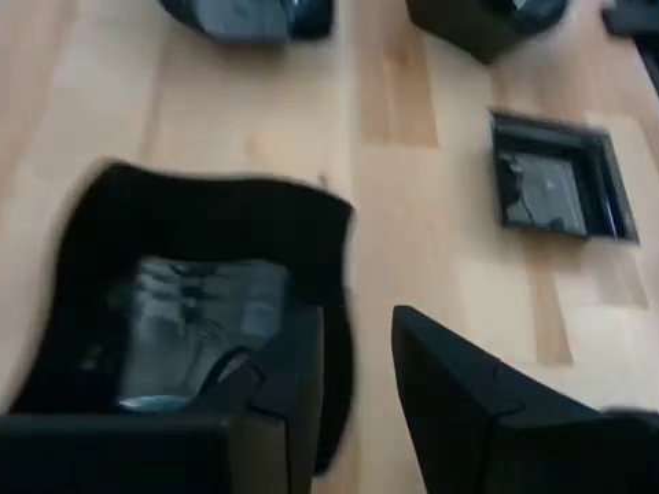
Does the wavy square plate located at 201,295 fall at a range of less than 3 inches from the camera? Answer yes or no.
no

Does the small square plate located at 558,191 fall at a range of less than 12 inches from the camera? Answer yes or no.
yes

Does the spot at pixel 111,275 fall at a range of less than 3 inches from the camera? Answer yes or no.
no

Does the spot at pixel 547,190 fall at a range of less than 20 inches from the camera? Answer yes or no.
yes

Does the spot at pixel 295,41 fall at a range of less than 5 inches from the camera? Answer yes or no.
no

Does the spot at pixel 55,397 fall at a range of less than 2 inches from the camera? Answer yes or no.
no

